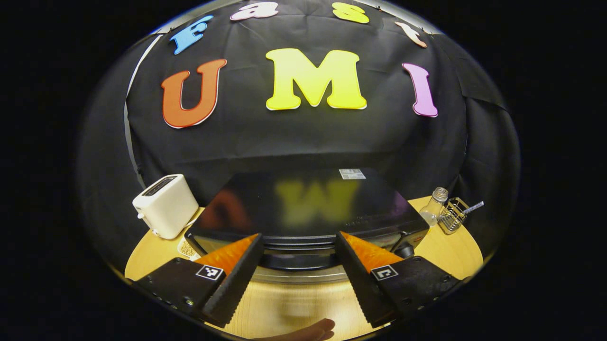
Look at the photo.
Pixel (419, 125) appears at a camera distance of 417 mm.
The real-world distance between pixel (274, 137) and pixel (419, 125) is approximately 539 mm.
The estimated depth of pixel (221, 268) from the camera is 72 mm.
